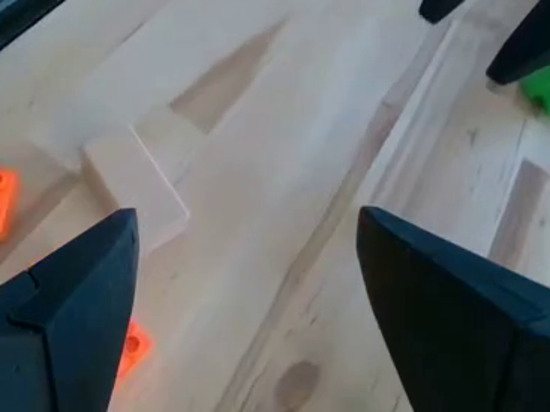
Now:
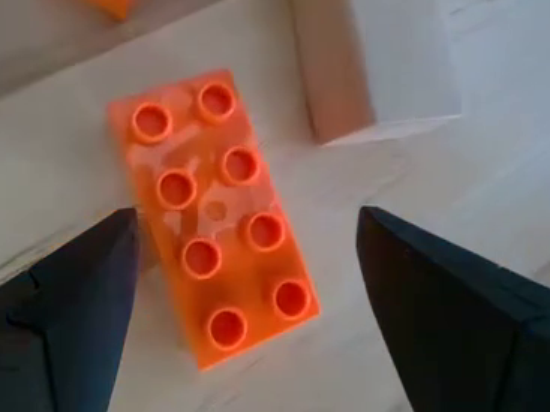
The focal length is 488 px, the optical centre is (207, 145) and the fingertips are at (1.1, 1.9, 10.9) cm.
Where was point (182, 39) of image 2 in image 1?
[44, 232]
